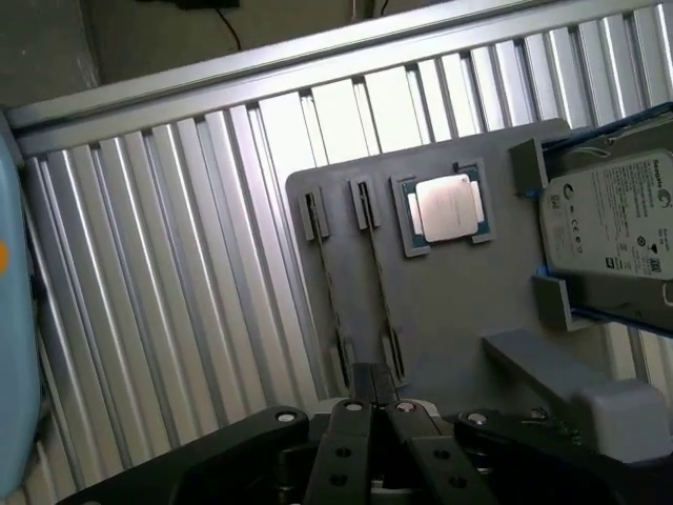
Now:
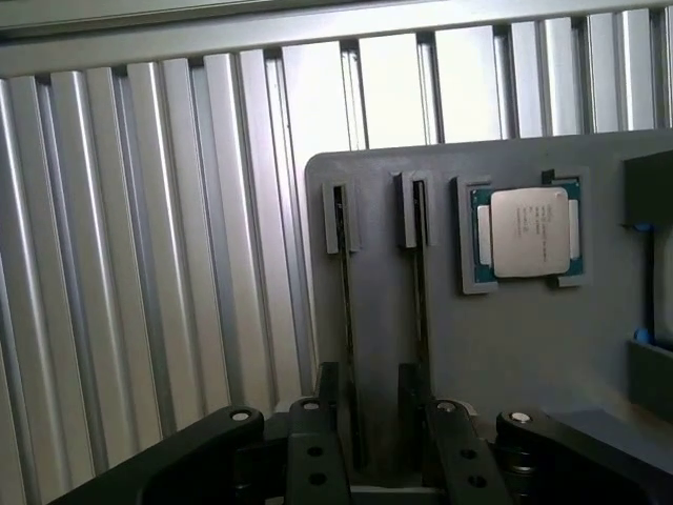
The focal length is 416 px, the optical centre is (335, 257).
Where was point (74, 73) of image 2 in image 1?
[115, 139]
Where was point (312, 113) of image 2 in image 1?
[286, 144]
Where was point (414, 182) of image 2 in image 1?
[359, 184]
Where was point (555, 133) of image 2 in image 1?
[460, 134]
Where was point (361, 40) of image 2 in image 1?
[313, 88]
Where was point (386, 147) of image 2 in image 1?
[340, 162]
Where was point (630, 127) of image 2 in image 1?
[514, 123]
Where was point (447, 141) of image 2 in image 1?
[383, 151]
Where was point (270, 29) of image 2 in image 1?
[248, 89]
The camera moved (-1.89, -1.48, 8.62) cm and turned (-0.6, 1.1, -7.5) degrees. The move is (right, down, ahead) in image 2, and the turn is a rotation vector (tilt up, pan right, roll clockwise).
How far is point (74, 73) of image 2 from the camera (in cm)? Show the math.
In image 1: (115, 139)
Lens distortion: small
With the camera's turn undone = (115, 139) rotated by (0.6, -1.1, 7.5) degrees = (122, 104)
Shift in x = 122 - 74 = 48 px
Pixels from centre = 122 - 335 = -213 px
Depth = (focal length * move right - pixels from centre * move ahead) / shift = (416 * (-1.89) - (-213) * 8.62) / 48 = (-786.24 - (-1836.06)) / 48 = 1049.82 / 48 = 21.9 cm
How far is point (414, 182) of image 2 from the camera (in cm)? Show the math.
In image 1: (359, 184)
Lens distortion: small
With the camera's turn undone = (359, 184) rotated by (0.6, -1.1, 7.5) degrees = (361, 183)
Shift in x = 361 - 414 = -53 px
Pixels from centre = 361 - 335 = 26 px
Depth = (focal length * move right - pixels from centre * move ahead) / shift = (416 * (-1.89) - 26 * 8.62) / (-53) = (-786.24 - 224.12) / (-53) = -1010.36 / (-53) = 19.1 cm
